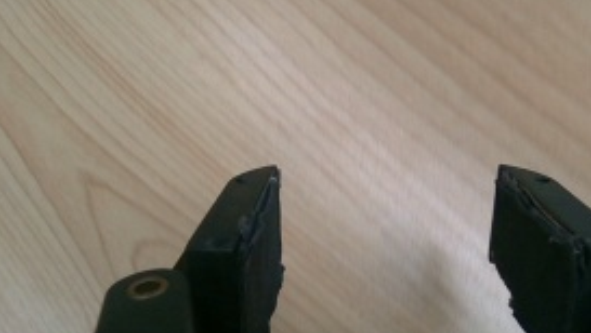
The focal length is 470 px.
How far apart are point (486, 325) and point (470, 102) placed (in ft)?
0.235

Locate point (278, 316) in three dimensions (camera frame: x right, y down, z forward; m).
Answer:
(-0.005, 0.044, 0.138)

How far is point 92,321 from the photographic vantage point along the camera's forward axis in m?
0.144

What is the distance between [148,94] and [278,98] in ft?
0.147

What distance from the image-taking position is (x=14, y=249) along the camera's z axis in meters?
0.155

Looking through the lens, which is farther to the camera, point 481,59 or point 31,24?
point 31,24

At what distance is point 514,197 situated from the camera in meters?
0.088

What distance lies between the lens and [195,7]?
0.177 meters

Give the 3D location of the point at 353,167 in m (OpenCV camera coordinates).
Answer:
(0.019, 0.000, 0.150)

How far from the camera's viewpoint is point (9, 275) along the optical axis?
152mm

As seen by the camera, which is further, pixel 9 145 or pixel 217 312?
pixel 9 145

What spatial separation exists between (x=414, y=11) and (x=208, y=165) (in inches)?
3.57

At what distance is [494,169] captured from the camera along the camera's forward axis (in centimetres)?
14.5

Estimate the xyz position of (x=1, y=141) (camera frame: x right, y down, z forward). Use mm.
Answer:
(-98, -8, 168)

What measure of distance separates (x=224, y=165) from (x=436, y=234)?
0.071 metres

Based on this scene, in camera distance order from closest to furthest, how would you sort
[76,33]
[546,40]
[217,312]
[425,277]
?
[217,312] < [425,277] < [546,40] < [76,33]

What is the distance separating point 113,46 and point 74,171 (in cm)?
4.8

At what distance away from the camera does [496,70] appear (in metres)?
0.156

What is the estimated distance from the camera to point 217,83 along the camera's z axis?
0.166 m

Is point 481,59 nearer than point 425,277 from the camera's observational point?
No

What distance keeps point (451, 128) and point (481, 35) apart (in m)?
0.038

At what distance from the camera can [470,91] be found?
0.154m

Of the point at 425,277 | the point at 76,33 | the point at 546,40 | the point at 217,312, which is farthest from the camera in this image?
the point at 76,33
